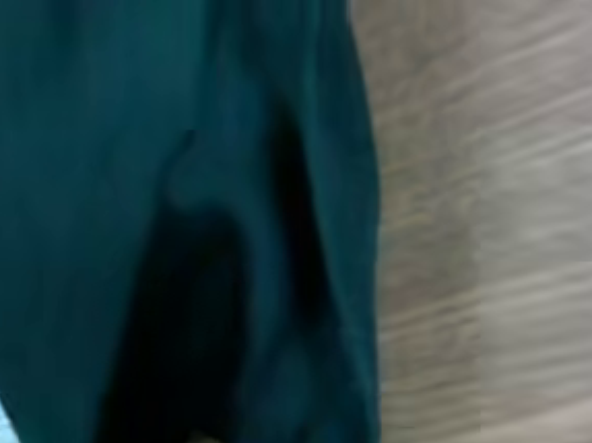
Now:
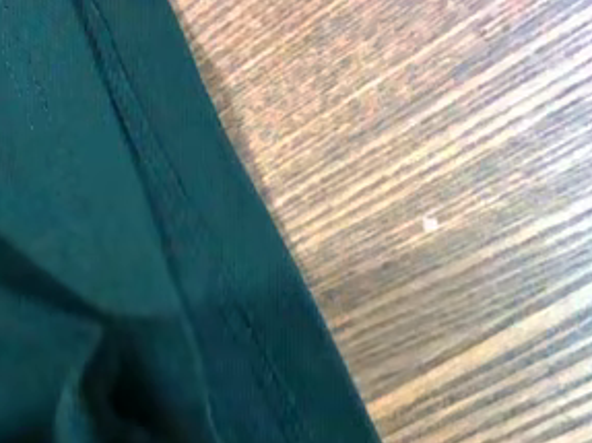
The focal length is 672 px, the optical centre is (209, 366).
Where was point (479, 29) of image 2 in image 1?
out of view
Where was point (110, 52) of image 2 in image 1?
out of view
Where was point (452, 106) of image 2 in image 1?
out of view
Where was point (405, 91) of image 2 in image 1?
out of view
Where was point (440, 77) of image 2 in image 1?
out of view
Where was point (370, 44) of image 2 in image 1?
out of view
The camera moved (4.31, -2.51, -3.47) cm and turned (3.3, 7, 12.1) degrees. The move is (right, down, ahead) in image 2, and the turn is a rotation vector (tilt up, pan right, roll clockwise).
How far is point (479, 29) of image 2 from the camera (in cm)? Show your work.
Match in image 1: out of view, so can't triangulate
Depth by eye: about 12.3 cm
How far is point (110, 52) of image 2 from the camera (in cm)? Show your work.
Match in image 1: out of view, so can't triangulate
Depth by eye: about 13.2 cm
